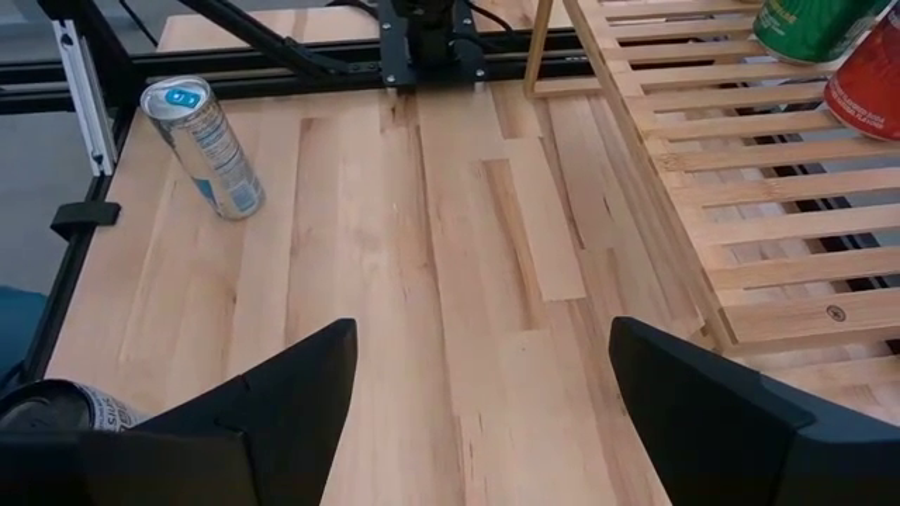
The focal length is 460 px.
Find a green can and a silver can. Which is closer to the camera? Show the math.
Green can: at (807, 30), depth ≈ 30.2 cm
Silver can: at (179, 104), depth ≈ 34.9 cm
Depths: 30.2 < 34.9
Closer to the camera: green can
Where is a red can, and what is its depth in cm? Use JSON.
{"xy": [864, 85], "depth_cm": 27.4}
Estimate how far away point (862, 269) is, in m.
0.24
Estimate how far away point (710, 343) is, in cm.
24.3
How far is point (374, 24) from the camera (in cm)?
62.5
